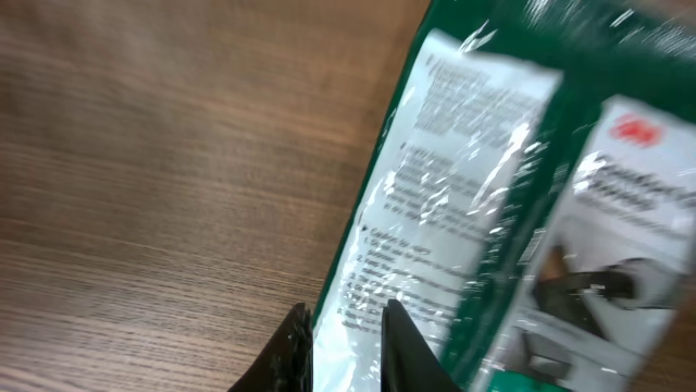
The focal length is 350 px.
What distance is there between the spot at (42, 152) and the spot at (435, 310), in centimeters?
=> I'd say 17.2 centimeters.
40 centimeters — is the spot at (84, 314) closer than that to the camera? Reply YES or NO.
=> YES
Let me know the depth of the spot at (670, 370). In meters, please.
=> 0.150 meters from the camera.
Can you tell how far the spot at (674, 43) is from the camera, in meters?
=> Around 0.132 meters.
